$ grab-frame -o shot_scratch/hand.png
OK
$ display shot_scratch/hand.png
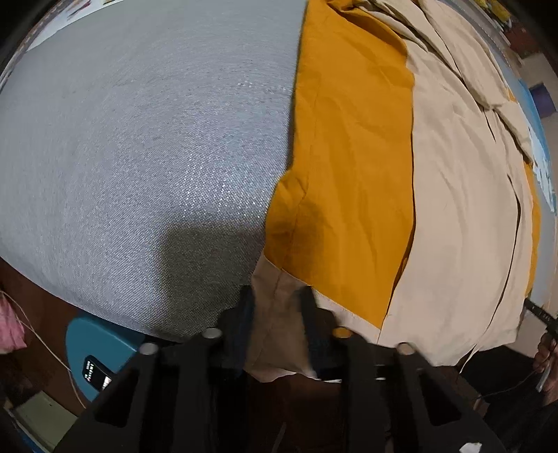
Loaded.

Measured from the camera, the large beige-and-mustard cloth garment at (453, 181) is 145 mm away.
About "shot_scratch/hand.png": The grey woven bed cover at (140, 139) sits 114 mm from the camera.
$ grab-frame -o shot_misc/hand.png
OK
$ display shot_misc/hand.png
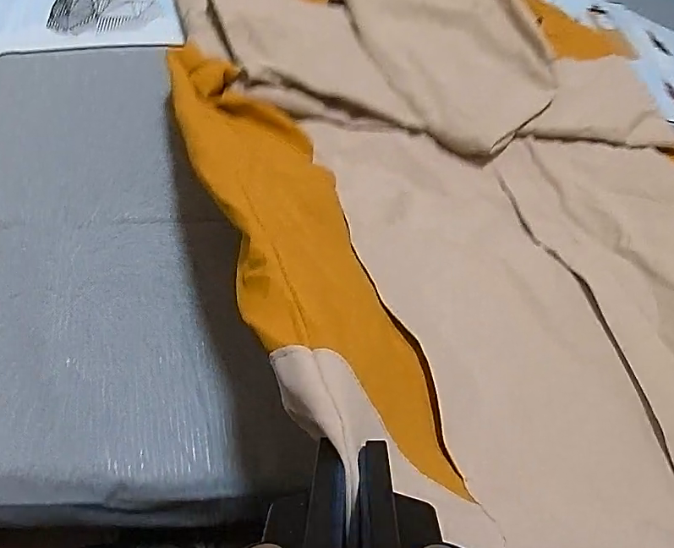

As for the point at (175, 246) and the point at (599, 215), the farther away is the point at (599, 215).
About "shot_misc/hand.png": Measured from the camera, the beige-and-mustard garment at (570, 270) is 356 mm away.
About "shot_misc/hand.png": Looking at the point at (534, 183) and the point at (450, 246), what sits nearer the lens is the point at (450, 246).
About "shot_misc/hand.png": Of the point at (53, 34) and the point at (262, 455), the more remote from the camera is the point at (53, 34).
